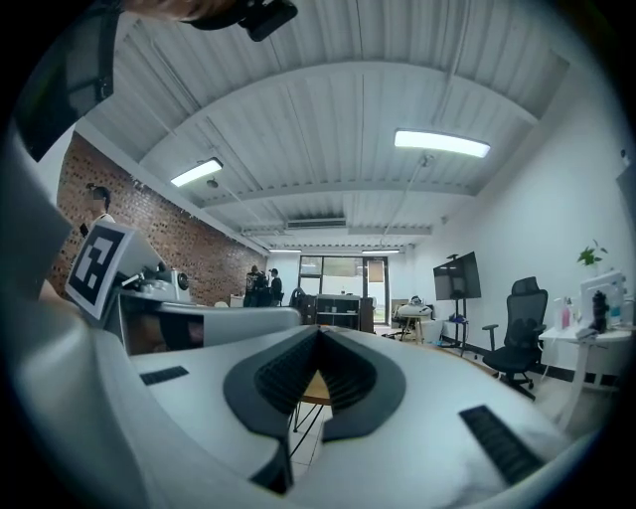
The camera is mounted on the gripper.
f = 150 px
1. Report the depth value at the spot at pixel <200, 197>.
3081 mm or so.
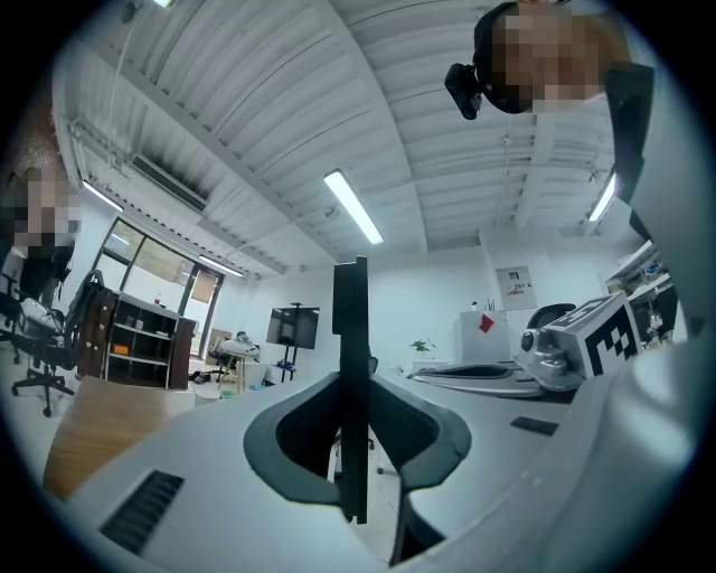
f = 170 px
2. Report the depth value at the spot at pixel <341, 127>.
1369 mm or so.
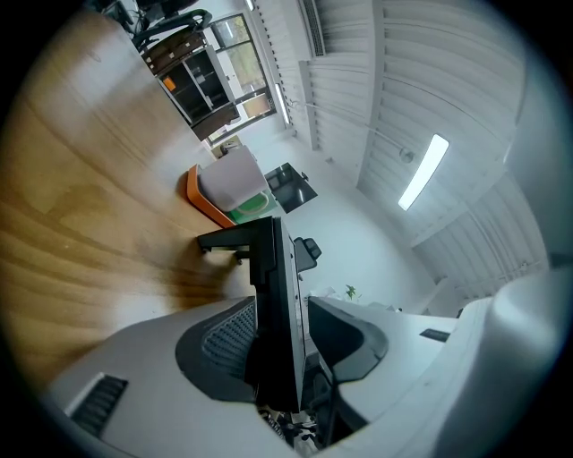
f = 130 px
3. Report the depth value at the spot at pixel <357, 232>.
3114 mm or so.
